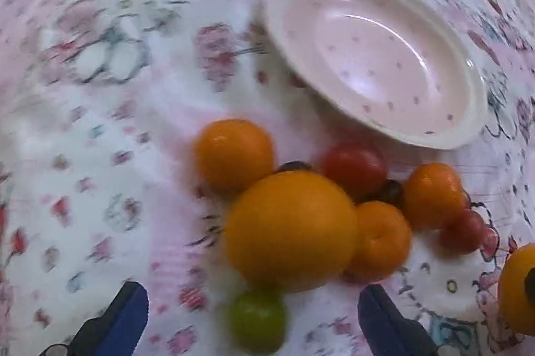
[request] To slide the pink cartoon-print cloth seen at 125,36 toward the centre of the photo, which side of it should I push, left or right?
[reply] left
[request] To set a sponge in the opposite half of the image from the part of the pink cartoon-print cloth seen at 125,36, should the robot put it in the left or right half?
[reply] right
